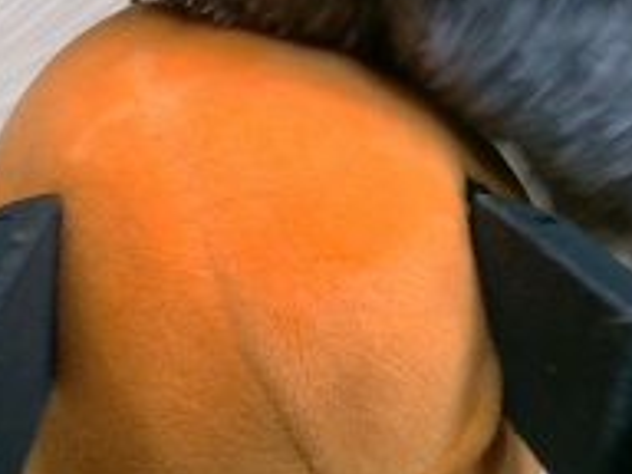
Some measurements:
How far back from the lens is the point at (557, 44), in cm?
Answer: approximately 11.3cm
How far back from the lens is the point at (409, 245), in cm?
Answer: approximately 8.9cm
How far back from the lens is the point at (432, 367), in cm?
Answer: approximately 8.7cm
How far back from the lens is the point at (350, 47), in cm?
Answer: approximately 12.0cm
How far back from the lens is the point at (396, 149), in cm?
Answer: approximately 9.3cm
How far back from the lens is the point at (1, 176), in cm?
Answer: approximately 9.5cm
